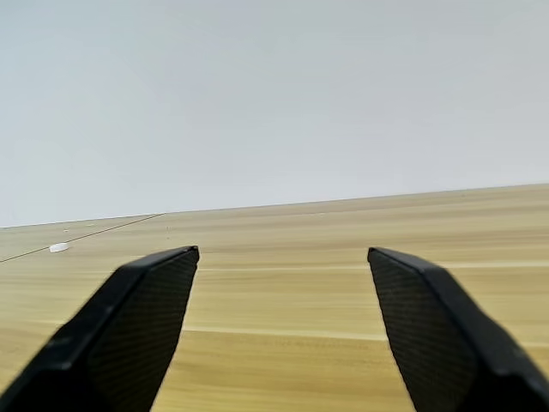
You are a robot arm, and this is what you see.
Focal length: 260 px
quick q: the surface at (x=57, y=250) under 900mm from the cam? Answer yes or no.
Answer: Yes.
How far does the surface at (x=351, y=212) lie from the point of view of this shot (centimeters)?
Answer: 51.1
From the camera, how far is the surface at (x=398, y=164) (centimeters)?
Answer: 54.3
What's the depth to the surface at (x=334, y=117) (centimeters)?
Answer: 53.7
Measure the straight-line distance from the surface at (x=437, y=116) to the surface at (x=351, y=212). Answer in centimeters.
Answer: 24.7
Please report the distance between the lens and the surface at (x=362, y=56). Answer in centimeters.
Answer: 49.7
